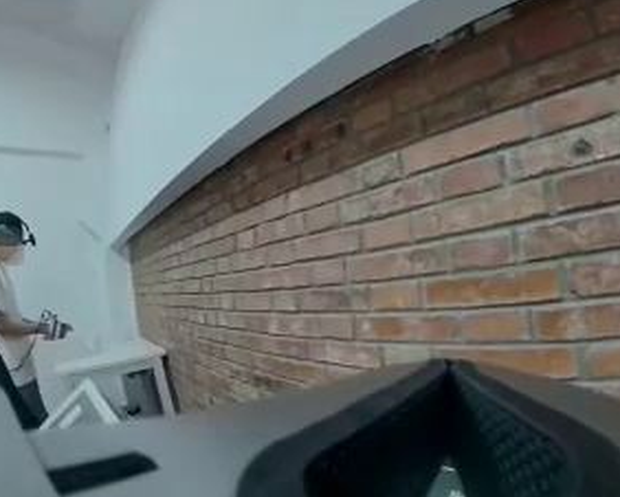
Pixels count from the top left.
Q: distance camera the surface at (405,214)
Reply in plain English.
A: From where the picture was taken, the surface at (405,214) is about 56.3 centimetres away.
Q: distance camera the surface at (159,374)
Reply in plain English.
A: From where the picture was taken, the surface at (159,374) is about 195.4 centimetres away.
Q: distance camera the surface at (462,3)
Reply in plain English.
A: From where the picture was taken, the surface at (462,3) is about 34.3 centimetres away.
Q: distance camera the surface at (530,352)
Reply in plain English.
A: From where the picture was taken, the surface at (530,352) is about 40.2 centimetres away.
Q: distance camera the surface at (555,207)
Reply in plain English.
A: From where the picture was taken, the surface at (555,207) is about 35.4 centimetres away.
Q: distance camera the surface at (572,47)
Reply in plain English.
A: From where the picture was taken, the surface at (572,47) is about 30.0 centimetres away.
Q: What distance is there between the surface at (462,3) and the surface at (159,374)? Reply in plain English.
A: The estimated distance from the surface at (159,374) to the surface at (462,3) is 218.8 centimetres.
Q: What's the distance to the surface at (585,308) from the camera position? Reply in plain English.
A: Along the camera's viewing axis, the surface at (585,308) is 33.3 centimetres out.
